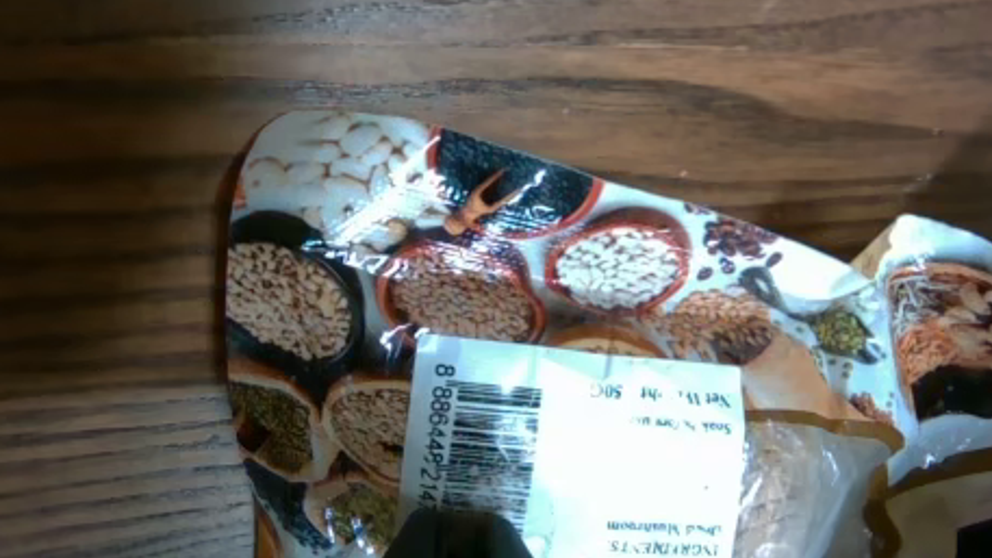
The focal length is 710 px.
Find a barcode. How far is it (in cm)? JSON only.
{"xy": [489, 467], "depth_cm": 9.9}
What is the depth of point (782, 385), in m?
0.12
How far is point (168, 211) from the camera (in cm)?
9.5
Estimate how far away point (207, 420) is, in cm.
10.7
